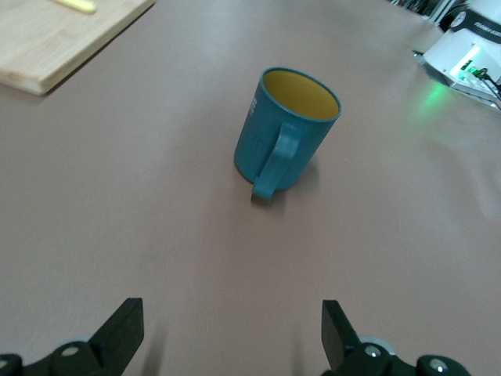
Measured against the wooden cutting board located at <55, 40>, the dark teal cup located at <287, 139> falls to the right in the image.
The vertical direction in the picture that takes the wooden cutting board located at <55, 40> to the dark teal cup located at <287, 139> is down.
